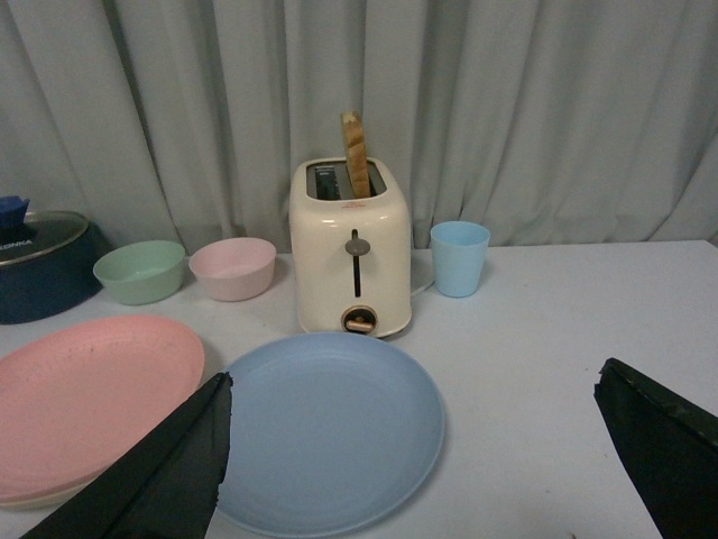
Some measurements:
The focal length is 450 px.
Measure how far the blue plate at <325, 430> is from the gripper's fingertips. Give it in inches. approx 13.0 inches
